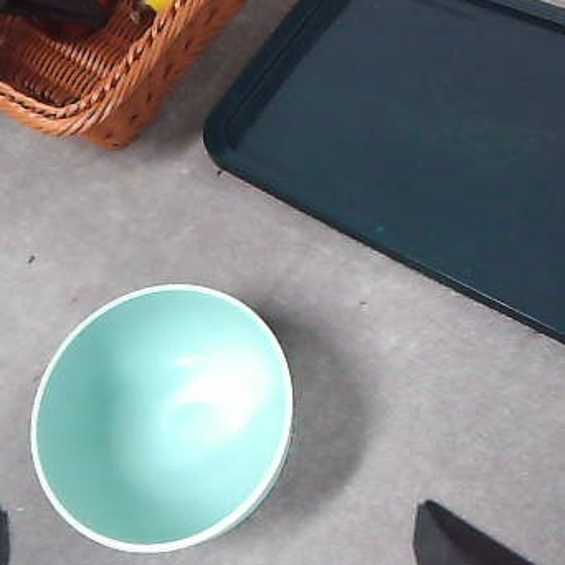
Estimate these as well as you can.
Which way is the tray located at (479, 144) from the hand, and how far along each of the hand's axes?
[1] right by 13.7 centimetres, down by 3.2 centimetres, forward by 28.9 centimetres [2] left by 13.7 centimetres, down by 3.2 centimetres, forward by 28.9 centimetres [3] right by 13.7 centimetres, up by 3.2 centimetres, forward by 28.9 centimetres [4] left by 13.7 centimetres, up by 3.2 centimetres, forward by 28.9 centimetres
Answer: 3
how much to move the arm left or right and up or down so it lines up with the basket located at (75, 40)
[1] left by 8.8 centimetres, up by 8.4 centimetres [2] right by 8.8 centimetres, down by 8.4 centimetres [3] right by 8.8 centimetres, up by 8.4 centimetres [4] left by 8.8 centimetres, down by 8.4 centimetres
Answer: 1
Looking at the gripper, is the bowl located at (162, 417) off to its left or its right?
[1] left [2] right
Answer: 1
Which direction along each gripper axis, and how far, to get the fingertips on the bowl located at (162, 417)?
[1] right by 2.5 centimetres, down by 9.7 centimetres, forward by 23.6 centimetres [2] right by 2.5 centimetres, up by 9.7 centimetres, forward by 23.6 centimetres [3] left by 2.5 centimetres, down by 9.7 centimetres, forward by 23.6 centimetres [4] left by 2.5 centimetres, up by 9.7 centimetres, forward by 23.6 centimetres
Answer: 3
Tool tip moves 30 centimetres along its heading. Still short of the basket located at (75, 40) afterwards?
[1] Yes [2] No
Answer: 1
